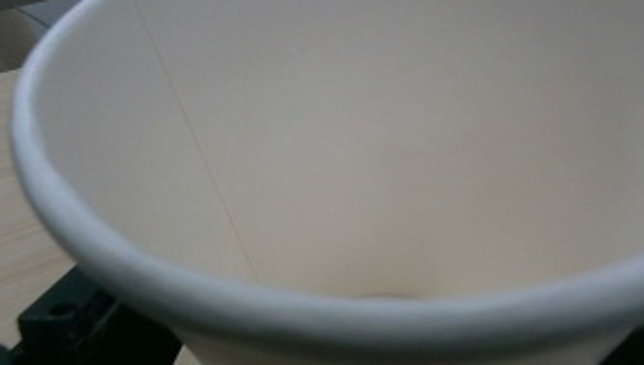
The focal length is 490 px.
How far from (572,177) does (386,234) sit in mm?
51

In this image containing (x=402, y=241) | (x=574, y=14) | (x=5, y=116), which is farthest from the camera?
(x=5, y=116)

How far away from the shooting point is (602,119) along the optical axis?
0.08m

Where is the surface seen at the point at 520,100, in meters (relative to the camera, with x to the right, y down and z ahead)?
(0.040, -0.016, 0.097)

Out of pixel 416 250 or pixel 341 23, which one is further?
pixel 416 250

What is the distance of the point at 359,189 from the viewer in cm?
11.9

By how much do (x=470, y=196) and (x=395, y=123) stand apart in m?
0.02

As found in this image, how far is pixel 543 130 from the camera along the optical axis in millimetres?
96

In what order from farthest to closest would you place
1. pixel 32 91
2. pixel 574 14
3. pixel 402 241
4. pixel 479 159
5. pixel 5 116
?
pixel 5 116
pixel 402 241
pixel 479 159
pixel 574 14
pixel 32 91

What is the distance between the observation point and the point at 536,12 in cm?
8.7

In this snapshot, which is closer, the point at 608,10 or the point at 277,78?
the point at 608,10

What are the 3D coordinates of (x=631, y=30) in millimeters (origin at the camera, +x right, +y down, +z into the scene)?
(48, -24, 76)

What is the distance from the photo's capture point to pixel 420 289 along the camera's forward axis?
0.14m

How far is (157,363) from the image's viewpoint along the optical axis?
0.270ft

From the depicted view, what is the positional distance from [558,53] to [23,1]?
1.53 meters

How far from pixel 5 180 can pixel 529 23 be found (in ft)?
0.76

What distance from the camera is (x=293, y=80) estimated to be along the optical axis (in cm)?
10.6

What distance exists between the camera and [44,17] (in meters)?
1.37

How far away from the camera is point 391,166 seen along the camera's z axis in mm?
121

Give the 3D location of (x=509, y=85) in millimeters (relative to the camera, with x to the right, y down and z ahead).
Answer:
(37, -19, 97)

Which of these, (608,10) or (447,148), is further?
(447,148)
